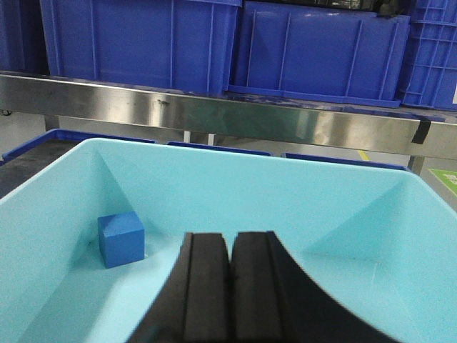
**Question:** Tell me the width of the blue cube in the real world.
Options: 6.2 cm | 4.2 cm | 9.0 cm | 2.9 cm
**Answer:** 4.2 cm

**Question:** Find the depth of the blue cube.
Options: 54.9 cm | 31.5 cm | 95.6 cm | 18.1 cm
**Answer:** 31.5 cm

**Question:** how far away is the light cyan bin from the camera in this shot
Options: 6.4 cm | 11.3 cm | 20.0 cm | 35.4 cm
**Answer:** 35.4 cm

**Question:** Q: distance between the blue cube and the light cyan bin?
Options: 42.4 cm | 21.4 cm
**Answer:** 21.4 cm

